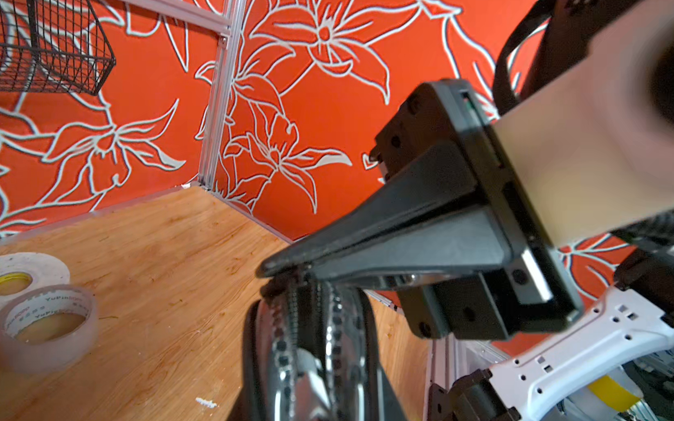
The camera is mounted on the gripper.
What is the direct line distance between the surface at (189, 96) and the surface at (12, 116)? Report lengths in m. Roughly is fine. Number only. 0.33
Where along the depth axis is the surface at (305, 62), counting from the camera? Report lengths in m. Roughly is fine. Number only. 0.65
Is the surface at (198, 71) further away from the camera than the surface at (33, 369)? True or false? True
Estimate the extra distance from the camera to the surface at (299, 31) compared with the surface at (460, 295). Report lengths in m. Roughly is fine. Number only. 0.51
